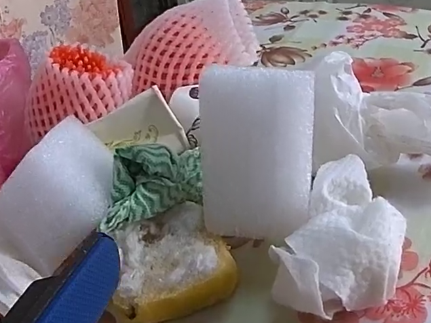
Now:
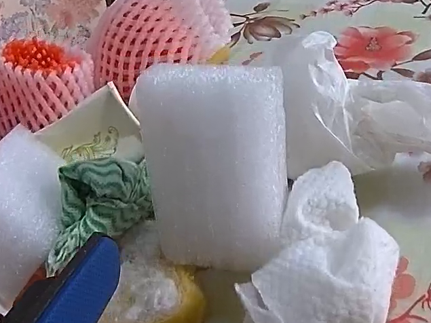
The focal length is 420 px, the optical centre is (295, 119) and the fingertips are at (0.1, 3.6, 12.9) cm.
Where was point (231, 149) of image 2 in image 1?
[273, 135]
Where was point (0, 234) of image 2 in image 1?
[53, 204]
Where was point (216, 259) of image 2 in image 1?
[254, 227]
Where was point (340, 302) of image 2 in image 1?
[362, 252]
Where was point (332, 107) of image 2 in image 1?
[349, 111]
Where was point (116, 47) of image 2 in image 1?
[156, 59]
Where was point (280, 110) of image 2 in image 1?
[312, 107]
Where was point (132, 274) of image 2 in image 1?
[174, 245]
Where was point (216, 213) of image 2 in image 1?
[258, 187]
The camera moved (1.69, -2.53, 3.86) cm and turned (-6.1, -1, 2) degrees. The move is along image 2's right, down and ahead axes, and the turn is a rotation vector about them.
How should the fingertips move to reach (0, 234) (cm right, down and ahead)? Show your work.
In image 1: (53, 204)
Lens distortion: too large to triangulate
Estimated depth ≈ 14.7 cm
Right of the camera ≈ -13.1 cm
Down from the camera ≈ 5.1 cm
From the fingertips = (right, down, depth) − fingertips = (-13.1, 5.1, 14.7) − (0.1, 3.6, 12.9) = (-13.2, 1.5, 1.8) cm
Between the fingers? no
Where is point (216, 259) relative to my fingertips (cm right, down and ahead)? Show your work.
In image 1: (254, 227)
Lens distortion: small
Without the rotation = (254, 227) rotated by (6.1, 1, -2) degrees = (265, 182)
Parallax in y = 182 − 259 = -77 px
Pixels from centre = 182 − 119 = 63 px
Depth = (focal length × move down − pixels from centre × move ahead) ÷ parallax = (420 × (-2.53) − 63 × 3.86) ÷ (-77) = (-1062.6 − 243.18) ÷ (-77) = -1305.78 ÷ (-77) = 17.0 cm
Right of the camera ≈ -3.3 cm
Down from the camera ≈ 5.9 cm
From the fingertips = (right, down, depth) − fingertips = (-3.3, 5.9, 17.0) − (0.1, 3.6, 12.9) = (-3.4, 2.3, 4.1) cm
Between the fingers? no
